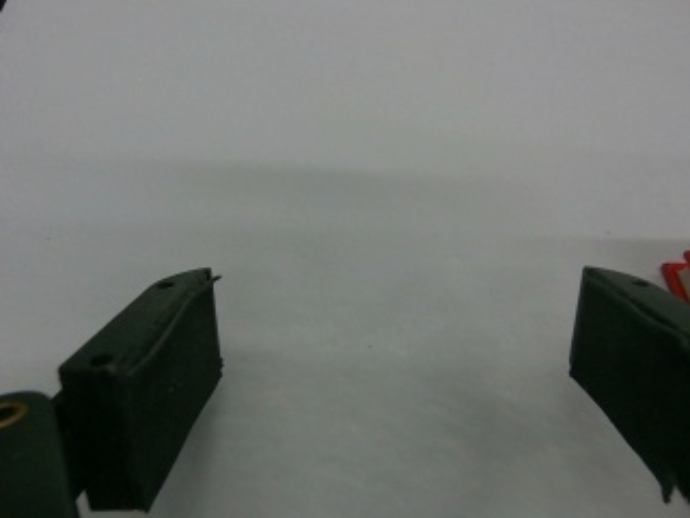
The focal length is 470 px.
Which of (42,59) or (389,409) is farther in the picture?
(42,59)

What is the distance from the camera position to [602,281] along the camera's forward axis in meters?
0.083

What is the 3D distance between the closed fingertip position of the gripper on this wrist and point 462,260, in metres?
0.029

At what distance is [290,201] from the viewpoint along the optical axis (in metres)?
0.136

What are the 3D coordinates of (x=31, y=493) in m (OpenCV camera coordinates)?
(-0.032, 0.024, 0.048)

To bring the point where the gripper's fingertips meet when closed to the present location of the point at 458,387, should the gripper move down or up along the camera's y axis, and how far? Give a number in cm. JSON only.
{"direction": "down", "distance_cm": 2.4}

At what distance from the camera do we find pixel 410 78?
0.563 feet

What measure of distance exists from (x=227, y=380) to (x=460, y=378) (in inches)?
2.20

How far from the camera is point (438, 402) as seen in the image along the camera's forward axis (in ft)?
0.364

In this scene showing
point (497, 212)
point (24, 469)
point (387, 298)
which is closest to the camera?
point (24, 469)

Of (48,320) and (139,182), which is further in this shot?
(139,182)

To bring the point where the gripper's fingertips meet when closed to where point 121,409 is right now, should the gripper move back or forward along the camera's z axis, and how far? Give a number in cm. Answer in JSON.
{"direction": "back", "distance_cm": 5.3}

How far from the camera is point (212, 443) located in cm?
10.1

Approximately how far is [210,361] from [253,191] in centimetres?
5.9

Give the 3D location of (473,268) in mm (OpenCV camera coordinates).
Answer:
(37, 3, 132)

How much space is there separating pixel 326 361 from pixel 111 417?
0.059 meters

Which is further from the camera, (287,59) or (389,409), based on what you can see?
(287,59)

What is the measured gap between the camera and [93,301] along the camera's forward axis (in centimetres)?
11.3

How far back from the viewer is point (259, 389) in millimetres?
108

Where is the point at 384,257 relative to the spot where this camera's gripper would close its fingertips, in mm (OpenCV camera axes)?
(-2, -8, 17)

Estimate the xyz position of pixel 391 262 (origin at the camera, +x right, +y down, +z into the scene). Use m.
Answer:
(0.013, 0.001, 0.130)

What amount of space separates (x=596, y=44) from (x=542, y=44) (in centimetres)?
2.8

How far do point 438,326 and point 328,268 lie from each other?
0.033 metres

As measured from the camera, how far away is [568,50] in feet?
0.644

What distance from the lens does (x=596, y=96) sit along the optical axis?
0.598ft

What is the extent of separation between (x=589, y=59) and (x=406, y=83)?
0.088m

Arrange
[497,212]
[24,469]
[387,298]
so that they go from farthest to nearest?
[497,212], [387,298], [24,469]
